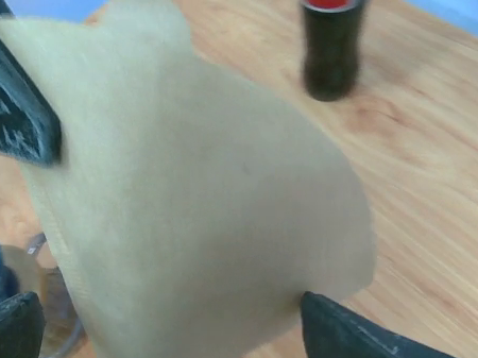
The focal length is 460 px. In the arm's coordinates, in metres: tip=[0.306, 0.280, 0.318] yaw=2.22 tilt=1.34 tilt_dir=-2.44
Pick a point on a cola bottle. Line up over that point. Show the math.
Cola bottle: pixel (331, 44)
Spot straight below the gripper: (158, 303)
Offset right in the picture ≈ 0.112 m
Offset up in the picture ≈ 0.327 m
Picture right, in the arm's axes = (cos(yaw), sin(yaw)) = (cos(2.22), sin(2.22)) = (-0.605, 0.797)
Picture up, in the arm's axes = (-sin(yaw), cos(yaw)) = (-0.797, -0.605)
Move = offset right × picture right + offset up × picture up = 0.112 × (-0.605, 0.797) + 0.327 × (-0.797, -0.605) = (-0.328, -0.109) m
Goal = tip + move = (0.306, 0.280) + (-0.328, -0.109) = (-0.022, 0.171) m
Distance to move = √((-0.328)² + (-0.109)²) = 0.346 m
Already lined up (within 0.02 m)? 0.346 ≥ 0.02, so no
